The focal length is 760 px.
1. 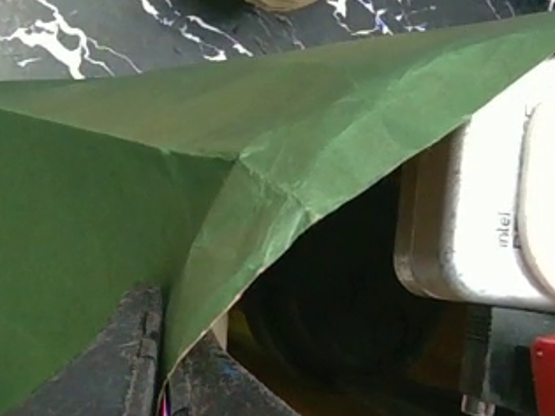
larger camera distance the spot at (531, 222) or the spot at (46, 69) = spot at (46, 69)
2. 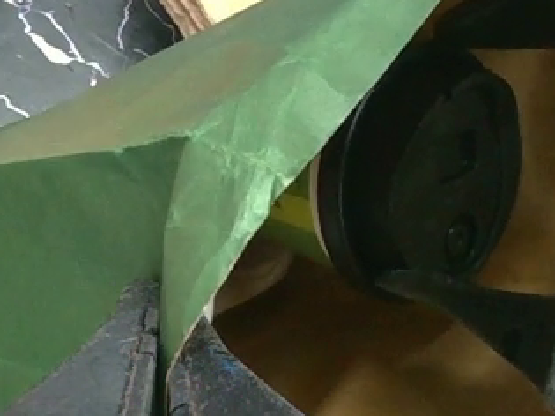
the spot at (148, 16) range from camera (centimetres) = 45.6
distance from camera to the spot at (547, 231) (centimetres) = 27.9
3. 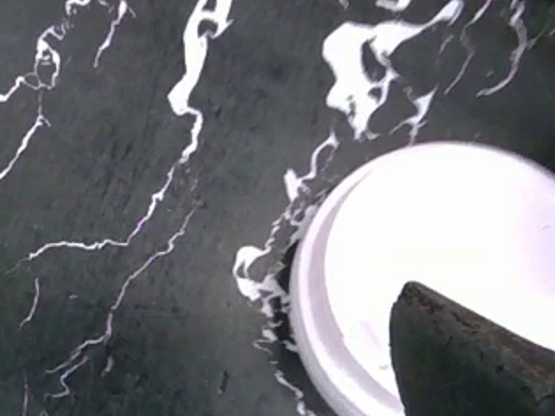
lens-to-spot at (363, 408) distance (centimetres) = 20.6
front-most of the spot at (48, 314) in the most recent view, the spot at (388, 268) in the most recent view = spot at (388, 268) in the most recent view
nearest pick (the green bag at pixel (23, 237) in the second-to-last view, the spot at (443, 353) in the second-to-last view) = green bag at pixel (23, 237) in the second-to-last view
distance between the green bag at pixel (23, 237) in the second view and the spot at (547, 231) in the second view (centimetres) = 19.4
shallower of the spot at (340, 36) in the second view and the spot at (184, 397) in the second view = spot at (184, 397) in the second view
